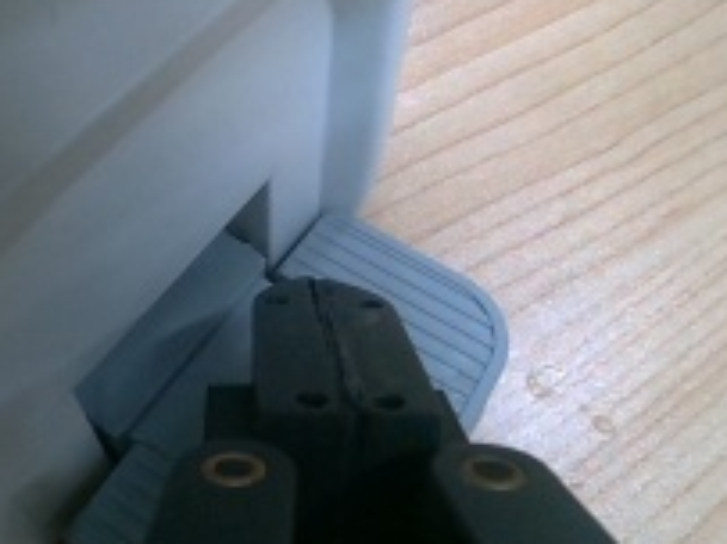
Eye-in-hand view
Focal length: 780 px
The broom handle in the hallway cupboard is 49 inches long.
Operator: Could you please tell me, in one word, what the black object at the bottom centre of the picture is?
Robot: Gripper
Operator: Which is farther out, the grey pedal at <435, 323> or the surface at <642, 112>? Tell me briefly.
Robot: the surface at <642, 112>
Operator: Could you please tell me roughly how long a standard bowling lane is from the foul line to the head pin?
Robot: It is 60 feet, or about 18.3 metres, long.
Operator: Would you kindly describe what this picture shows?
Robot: A black gripper is held over a ridged grey plastic piece at the base of a pale grey object, which stands on a light wood-grain surface.
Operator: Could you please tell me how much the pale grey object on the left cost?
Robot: I'm sorry, but I can't tell its price from the photo.
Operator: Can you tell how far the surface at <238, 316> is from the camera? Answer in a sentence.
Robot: I'd estimate 10 cm.
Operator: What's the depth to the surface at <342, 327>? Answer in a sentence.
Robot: The depth is 9 cm.
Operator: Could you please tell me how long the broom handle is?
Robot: 49 inches
